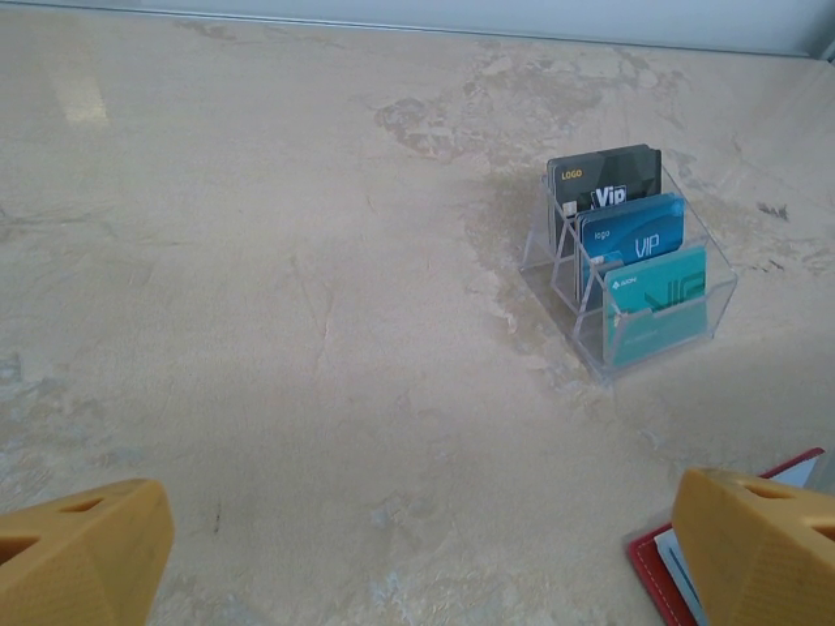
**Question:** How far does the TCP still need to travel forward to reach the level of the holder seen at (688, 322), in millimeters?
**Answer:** About 216 millimetres, forward only.

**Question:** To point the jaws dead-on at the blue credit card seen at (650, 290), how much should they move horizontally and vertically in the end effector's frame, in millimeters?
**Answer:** The gripper should go 142 millimetres right and 52 millimetres down.

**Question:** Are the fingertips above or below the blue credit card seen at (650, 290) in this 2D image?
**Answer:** In the 2D image, the fingertips are below the blue credit card seen at (650, 290).

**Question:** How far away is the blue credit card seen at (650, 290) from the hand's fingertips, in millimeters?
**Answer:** Something like 260 millimetres.

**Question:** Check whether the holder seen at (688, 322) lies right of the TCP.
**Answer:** yes

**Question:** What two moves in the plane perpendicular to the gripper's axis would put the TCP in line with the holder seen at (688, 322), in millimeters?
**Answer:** Aligning the claw with the holder seen at (688, 322) in the gripper's frame takes 172 millimetres right and 76 millimetres down.

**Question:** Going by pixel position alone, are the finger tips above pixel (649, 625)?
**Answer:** Yes.

